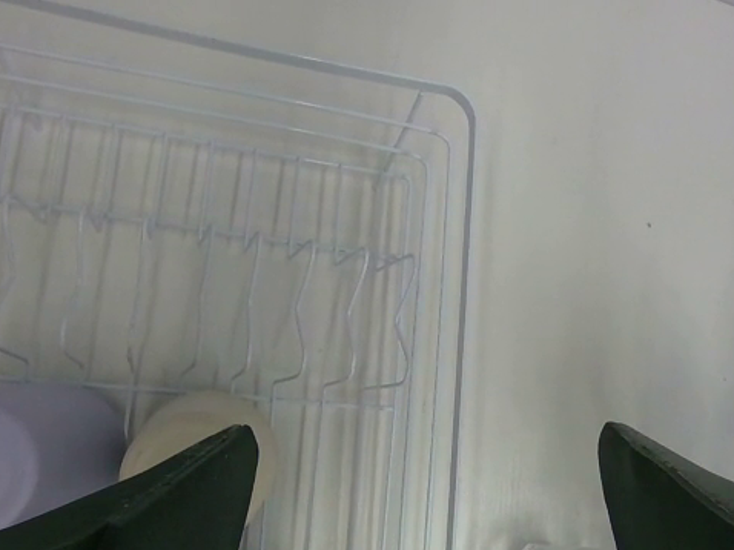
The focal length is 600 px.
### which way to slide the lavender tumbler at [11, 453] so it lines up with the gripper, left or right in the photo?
right

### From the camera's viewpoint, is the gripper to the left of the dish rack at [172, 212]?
no

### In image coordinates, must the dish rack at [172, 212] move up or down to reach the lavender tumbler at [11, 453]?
down

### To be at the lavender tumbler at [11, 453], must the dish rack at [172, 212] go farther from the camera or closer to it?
closer

